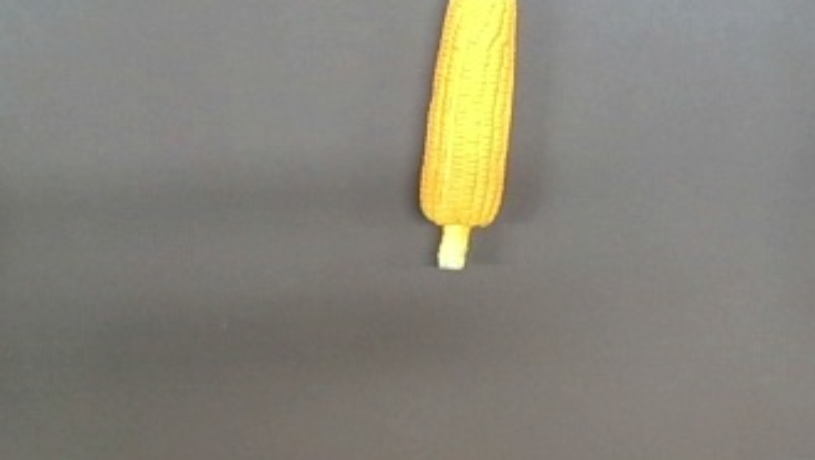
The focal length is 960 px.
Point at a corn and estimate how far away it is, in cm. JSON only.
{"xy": [475, 72], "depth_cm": 56.7}
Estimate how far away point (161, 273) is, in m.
0.63
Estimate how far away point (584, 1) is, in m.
0.60
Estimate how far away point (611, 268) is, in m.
0.62
